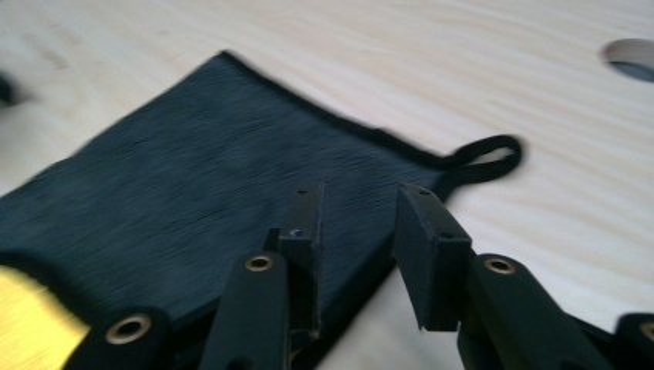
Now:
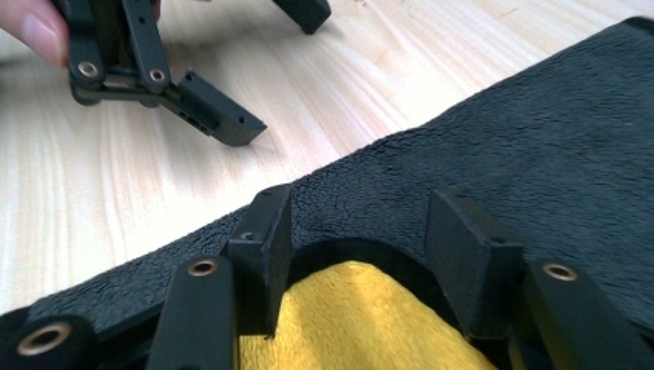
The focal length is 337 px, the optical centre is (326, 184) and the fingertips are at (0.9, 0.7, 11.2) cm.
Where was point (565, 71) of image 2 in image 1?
[175, 95]
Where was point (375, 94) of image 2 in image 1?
[53, 143]
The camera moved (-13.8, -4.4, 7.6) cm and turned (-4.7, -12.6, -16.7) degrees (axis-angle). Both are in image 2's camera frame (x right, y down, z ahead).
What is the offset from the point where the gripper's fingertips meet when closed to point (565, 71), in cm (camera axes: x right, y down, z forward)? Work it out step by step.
Same point in image 1: (175, 95)
Lens distortion: small
With the camera's turn undone = (175, 95) rotated by (4.7, 12.6, 16.7) degrees = (287, 43)
Disparity in x = 287 - 565 = -278 px
Pixels from centre = 287 - 326 = -39 px
Depth = (focal length * move right - pixels from centre * move ahead) / disparity = (337 * (-13.8) - (-39) * 7.6) / (-278) = (-4650.6 - (-296.4)) / (-278) = -4354.2 / (-278) = 15.7 cm
Right of the camera ~ 11.3 cm
Down from the camera ~ -5.3 cm
From the fingertips = (right, down, depth) - fingertips = (11.3, -5.3, 15.7) - (0.9, 0.7, 11.2) = (10.4, -6.0, 4.5) cm
Between the fingers? no
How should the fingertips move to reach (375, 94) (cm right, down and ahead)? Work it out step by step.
Same point in image 1: (53, 143)
Lens distortion: small
With the camera's turn undone = (53, 143) rotated by (4.7, 12.6, 16.7) degrees = (177, 63)
Disparity in x = 177 - 375 = -198 px
Pixels from centre = 177 - 326 = -149 px
Depth = (focal length * move right - pixels from centre * move ahead) / disparity = (337 * (-13.8) - (-149) * 7.6) / (-198) = (-4650.6 - (-1132.4)) / (-198) = -3518.2 / (-198) = 17.8 cm
Right of the camera = (x - centre x) * depth / focal length = (375 - 326) * 17.8 / 337 = 2.6 cm
Down from the camera = (y - centre y) * depth / focal length = (94 - 184) * 17.8 / 337 = -4.8 cm
From the fingertips = (right, down, depth) - fingertips = (2.6, -4.8, 17.8) - (0.9, 0.7, 11.2) = (1.7, -5.5, 6.6) cm
Between the fingers? no
